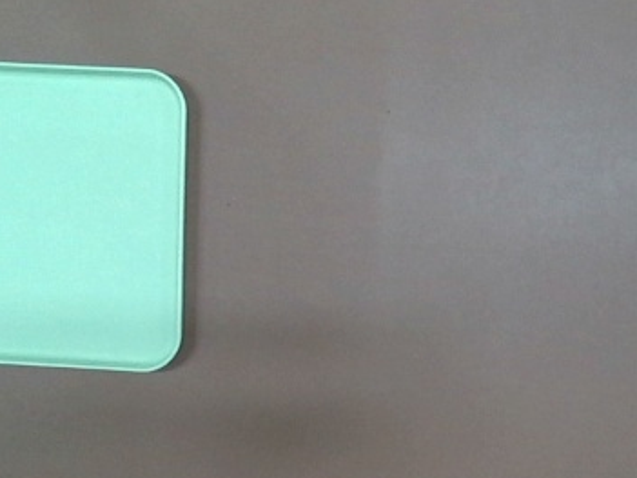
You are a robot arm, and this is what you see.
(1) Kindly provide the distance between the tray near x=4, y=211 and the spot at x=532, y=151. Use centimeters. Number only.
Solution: 47.5
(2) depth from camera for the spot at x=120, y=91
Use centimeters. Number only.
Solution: 65.7
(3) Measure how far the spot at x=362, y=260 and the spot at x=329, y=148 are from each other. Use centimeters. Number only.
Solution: 10.3
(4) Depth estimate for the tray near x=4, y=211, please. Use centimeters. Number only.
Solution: 67.4
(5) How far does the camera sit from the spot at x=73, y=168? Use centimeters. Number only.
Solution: 66.4
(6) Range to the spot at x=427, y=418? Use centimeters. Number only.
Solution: 62.2
